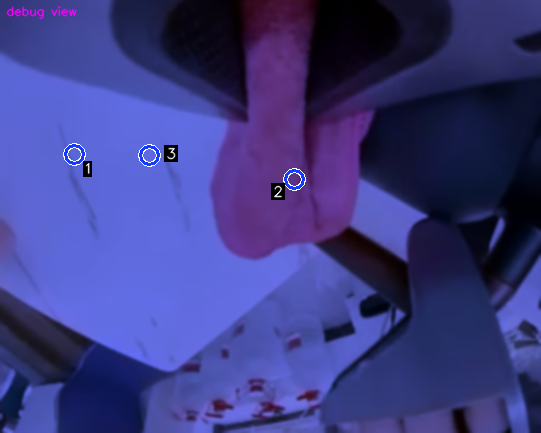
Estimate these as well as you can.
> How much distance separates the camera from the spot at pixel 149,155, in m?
About 0.263 m.
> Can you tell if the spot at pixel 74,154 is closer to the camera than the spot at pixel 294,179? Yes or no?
no
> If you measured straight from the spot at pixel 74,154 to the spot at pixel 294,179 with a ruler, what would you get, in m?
Close to 0.282 m.
